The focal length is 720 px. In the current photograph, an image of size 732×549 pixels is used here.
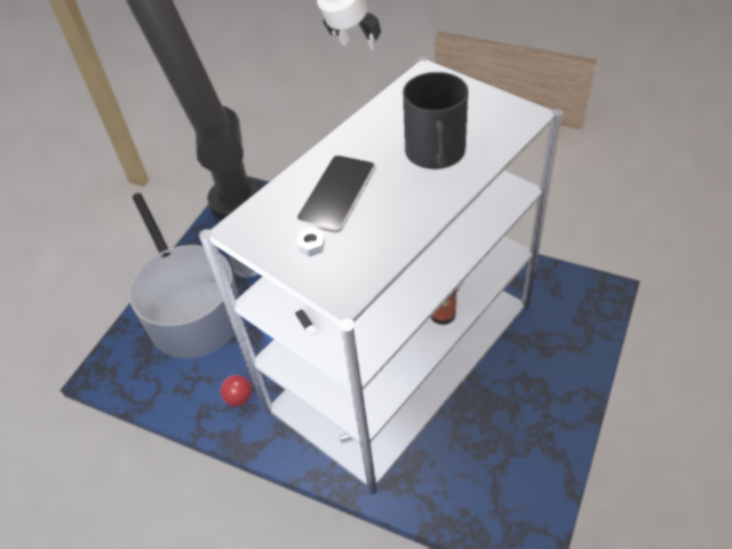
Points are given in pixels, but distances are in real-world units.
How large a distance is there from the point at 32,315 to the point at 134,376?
1534 millimetres

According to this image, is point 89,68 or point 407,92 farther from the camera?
point 89,68

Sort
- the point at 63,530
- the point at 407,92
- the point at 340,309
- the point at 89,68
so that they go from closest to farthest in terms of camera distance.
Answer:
the point at 340,309 < the point at 407,92 < the point at 63,530 < the point at 89,68

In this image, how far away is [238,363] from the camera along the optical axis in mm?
1411

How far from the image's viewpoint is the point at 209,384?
54.47 inches

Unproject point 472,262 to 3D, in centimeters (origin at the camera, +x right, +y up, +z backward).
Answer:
(16.5, 1.8, -110.7)

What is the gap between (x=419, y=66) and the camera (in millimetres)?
1175

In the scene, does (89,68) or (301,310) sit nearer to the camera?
(301,310)

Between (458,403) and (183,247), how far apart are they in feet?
2.06

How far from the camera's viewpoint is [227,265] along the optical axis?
143.7cm

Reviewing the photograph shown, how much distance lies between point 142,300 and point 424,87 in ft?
2.50

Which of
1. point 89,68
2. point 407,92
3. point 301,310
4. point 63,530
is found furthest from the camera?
point 89,68

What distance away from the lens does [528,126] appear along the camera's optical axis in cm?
106.1

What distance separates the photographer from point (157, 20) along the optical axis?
128.3 centimetres

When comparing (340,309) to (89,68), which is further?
(89,68)

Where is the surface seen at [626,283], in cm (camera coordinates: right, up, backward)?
(53.1, -1.8, -146.7)

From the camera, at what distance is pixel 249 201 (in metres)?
1.00

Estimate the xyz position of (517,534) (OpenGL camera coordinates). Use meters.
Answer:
(0.244, -0.420, -1.161)

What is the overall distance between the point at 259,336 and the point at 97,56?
1717mm

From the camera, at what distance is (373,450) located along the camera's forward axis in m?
1.26

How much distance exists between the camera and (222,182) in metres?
1.60

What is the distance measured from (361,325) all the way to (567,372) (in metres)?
0.50

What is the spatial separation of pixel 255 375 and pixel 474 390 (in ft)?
1.33
